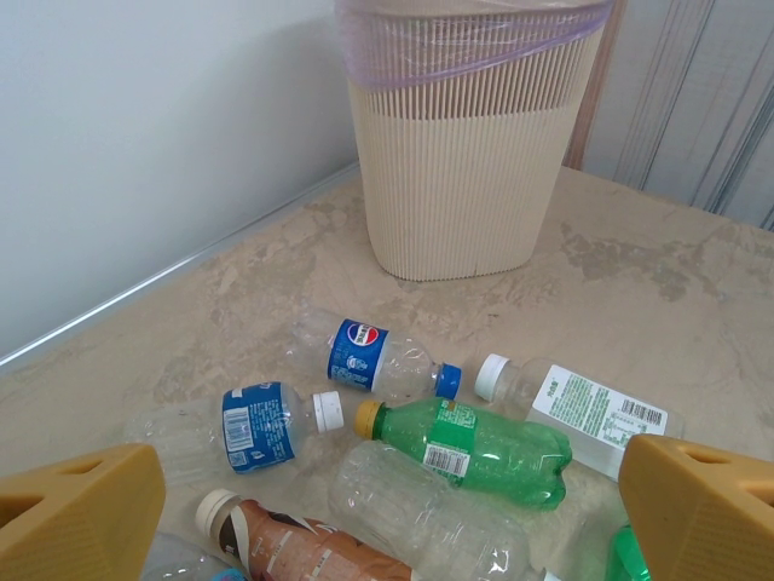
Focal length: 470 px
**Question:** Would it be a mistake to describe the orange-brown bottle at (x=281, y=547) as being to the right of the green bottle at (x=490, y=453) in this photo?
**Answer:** yes

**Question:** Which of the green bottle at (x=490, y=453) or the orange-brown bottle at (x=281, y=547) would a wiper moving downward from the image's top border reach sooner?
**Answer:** the green bottle

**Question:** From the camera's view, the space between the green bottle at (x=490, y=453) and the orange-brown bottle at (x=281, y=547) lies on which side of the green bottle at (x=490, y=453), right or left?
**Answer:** left

